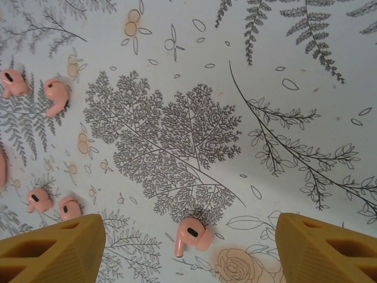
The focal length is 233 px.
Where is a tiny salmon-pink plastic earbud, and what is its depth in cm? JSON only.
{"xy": [190, 236], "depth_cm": 13.6}
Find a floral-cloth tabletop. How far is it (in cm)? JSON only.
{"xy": [177, 117], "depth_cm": 14.3}
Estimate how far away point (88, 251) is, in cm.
8.1
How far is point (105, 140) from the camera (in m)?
0.173
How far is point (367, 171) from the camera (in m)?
0.105
